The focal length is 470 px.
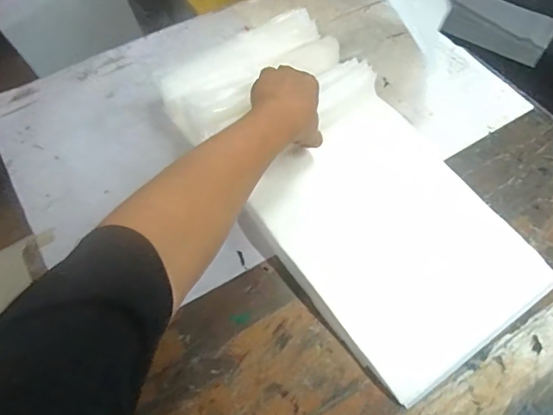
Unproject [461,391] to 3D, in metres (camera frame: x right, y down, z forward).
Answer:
(0.194, 0.194, 0.495)

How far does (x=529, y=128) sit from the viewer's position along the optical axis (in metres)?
0.698

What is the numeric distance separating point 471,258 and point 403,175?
0.139 meters

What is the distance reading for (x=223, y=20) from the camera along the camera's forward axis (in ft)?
2.610

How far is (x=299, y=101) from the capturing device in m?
0.523

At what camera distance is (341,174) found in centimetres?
63.7

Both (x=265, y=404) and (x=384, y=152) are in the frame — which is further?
(x=384, y=152)

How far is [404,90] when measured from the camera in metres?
0.734

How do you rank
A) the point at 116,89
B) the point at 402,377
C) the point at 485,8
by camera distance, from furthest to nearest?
1. the point at 485,8
2. the point at 116,89
3. the point at 402,377

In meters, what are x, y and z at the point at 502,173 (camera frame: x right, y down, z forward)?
(0.310, -0.047, 0.656)

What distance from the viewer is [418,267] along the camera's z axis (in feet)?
1.931

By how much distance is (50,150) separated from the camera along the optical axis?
0.656 m

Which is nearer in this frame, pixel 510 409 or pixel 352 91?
pixel 510 409

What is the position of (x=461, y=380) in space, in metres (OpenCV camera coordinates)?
(0.196, 0.184, 0.501)

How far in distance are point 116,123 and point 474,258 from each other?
0.523m

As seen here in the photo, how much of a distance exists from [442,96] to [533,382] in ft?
1.390

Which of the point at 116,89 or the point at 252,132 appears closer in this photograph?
the point at 252,132

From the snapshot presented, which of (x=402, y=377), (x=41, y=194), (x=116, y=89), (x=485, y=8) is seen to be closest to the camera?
(x=402, y=377)

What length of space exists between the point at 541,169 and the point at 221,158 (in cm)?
47.8

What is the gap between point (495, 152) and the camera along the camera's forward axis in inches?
26.61

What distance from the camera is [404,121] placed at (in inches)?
26.56

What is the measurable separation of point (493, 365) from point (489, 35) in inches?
42.89

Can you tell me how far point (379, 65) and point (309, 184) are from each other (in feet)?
0.880
